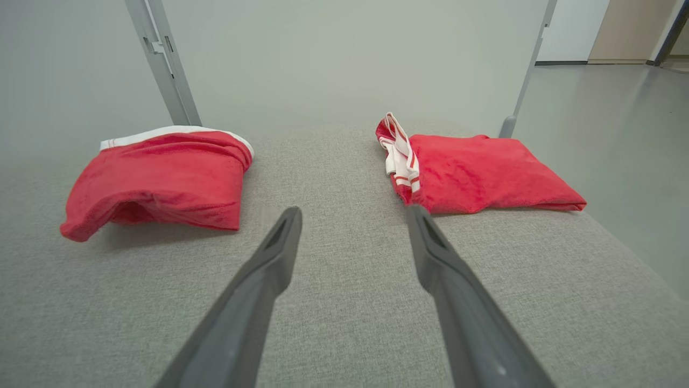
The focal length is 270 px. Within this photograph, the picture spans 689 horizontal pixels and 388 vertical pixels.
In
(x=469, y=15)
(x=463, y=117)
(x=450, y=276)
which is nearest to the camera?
(x=450, y=276)

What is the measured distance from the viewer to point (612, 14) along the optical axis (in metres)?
2.52

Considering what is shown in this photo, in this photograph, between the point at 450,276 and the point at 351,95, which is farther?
the point at 351,95

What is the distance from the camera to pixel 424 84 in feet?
2.48

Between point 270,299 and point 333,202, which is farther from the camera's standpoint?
point 333,202

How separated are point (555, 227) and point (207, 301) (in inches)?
12.87

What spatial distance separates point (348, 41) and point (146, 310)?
2.251ft

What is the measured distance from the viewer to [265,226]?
0.26m

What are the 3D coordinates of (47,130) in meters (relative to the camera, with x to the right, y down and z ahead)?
(-0.816, -0.174, 0.687)

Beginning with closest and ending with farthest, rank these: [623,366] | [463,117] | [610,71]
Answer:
[623,366] → [463,117] → [610,71]

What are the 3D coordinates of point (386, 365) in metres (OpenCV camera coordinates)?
(0.028, 0.110, 0.168)

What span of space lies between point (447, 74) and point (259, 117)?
1.791 ft

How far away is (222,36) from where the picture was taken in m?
0.62

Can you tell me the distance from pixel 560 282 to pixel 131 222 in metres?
0.39

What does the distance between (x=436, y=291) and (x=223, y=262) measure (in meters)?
0.20

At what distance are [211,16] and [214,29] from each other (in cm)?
2.8

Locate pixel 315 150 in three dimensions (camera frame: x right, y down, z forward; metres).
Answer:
(-0.039, -0.061, 0.380)

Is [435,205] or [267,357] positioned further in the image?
[435,205]

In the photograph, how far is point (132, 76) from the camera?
64.4 centimetres

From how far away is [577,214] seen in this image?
0.28 metres

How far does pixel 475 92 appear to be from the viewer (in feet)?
2.59

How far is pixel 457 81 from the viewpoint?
0.76 meters

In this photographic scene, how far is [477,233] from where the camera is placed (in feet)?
0.82
